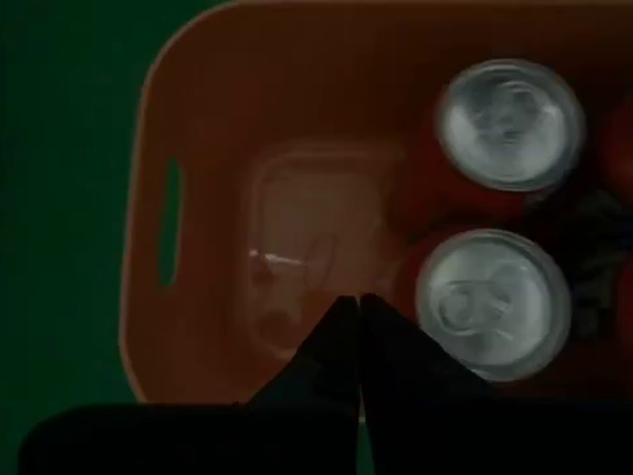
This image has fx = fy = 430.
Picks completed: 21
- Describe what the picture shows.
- A dim view from above shows an orange plastic bin on a green surface, with cans standing on its right side and dark gripper fingers at the bottom edge.
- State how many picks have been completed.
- 21 picks
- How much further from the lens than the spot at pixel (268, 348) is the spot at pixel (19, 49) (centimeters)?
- approx. 5 cm
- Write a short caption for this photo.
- Drink cans sit in an orange bin on a green surface.
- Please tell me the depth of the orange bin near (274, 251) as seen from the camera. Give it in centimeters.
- approx. 27 cm
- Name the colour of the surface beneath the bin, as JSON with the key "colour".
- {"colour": "green"}
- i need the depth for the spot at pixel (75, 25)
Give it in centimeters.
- approx. 32 cm
